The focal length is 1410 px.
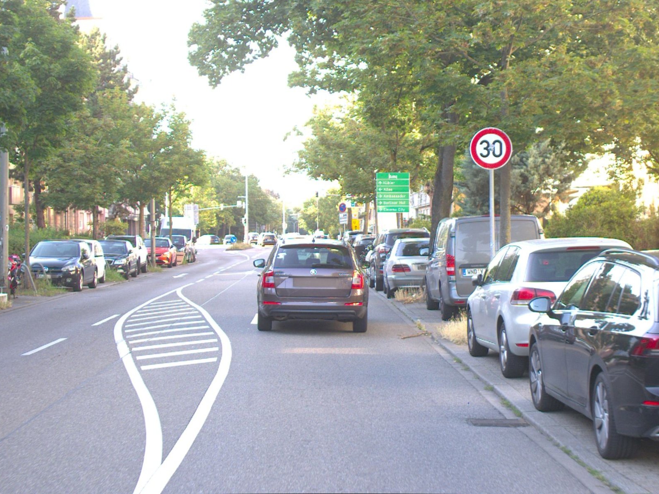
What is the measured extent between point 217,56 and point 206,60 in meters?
0.31

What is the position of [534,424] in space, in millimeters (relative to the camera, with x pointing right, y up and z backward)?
(1780, -1530, -12259)

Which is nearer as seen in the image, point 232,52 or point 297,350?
point 297,350

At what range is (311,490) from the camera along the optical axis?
28.1ft

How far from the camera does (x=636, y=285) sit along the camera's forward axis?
10.0 metres

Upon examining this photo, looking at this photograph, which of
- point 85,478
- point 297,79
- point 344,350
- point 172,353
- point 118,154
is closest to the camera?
point 85,478

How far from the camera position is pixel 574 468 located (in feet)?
32.1

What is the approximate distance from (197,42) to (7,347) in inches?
497

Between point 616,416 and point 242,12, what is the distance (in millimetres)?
20848

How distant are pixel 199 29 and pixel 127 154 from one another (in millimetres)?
19403

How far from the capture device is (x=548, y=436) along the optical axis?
1150 centimetres

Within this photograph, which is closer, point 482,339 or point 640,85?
point 482,339

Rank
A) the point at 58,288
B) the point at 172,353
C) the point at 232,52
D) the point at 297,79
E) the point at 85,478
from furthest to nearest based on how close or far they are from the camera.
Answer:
1. the point at 297,79
2. the point at 58,288
3. the point at 232,52
4. the point at 172,353
5. the point at 85,478

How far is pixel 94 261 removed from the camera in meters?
40.4

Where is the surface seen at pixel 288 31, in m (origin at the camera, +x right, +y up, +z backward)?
(-0.84, 4.43, -29.12)

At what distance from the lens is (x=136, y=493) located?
27.6 ft

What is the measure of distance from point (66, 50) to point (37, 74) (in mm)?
6700

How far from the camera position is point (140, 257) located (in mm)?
52295

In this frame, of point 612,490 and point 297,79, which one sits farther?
point 297,79

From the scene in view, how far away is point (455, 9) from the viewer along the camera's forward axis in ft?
69.6

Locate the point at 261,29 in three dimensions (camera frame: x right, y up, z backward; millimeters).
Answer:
(-1413, 4484, -29190)

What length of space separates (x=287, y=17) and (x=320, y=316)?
10.2 m

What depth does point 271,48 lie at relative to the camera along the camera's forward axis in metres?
31.0
